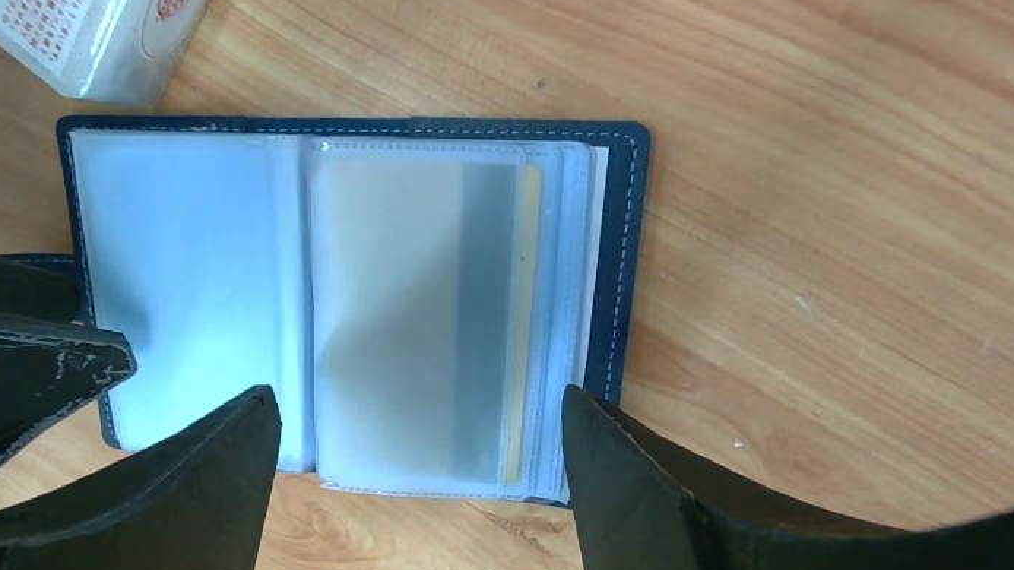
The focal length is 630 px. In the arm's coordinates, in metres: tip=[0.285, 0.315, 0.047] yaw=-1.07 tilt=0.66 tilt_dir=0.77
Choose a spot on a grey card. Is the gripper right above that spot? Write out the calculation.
Grey card: pixel (420, 303)
Where the gripper would land: (411, 380)
Error right in the picture ≈ 0.003 m
Error up in the picture ≈ 0.021 m
Picture right, in the arm's axes = (cos(yaw), sin(yaw)) = (cos(-1.07), sin(-1.07)) = (0.480, -0.877)
Picture up, in the arm's axes = (-sin(yaw), cos(yaw)) = (0.877, 0.480)
Move = error right × picture right + error up × picture up = 0.003 × (0.480, -0.877) + 0.021 × (0.877, 0.480) = (0.020, 0.007) m
Goal = tip + move = (0.285, 0.315) + (0.020, 0.007) = (0.305, 0.322) m
Length of the move = √(0.020² + 0.007²) = 0.021 m
Lined up (within 0.02 m)? 0.021 ≥ 0.02, so no
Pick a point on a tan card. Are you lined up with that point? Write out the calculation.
Tan card: pixel (523, 317)
Where the gripper would land: (411, 380)
Error right in the picture ≈ 0.029 m
Error up in the picture ≈ 0.018 m
Picture right, in the arm's axes = (cos(yaw), sin(yaw)) = (cos(-1.07), sin(-1.07)) = (0.480, -0.877)
Picture up, in the arm's axes = (-sin(yaw), cos(yaw)) = (0.877, 0.480)
Move = error right × picture right + error up × picture up = 0.029 × (0.480, -0.877) + 0.018 × (0.877, 0.480) = (0.030, -0.017) m
Goal = tip + move = (0.285, 0.315) + (0.030, -0.017) = (0.315, 0.298) m
Length of the move = √(0.030² + (-0.017)²) = 0.034 m
Lined up (within 0.02 m)? 0.034 ≥ 0.02, so no
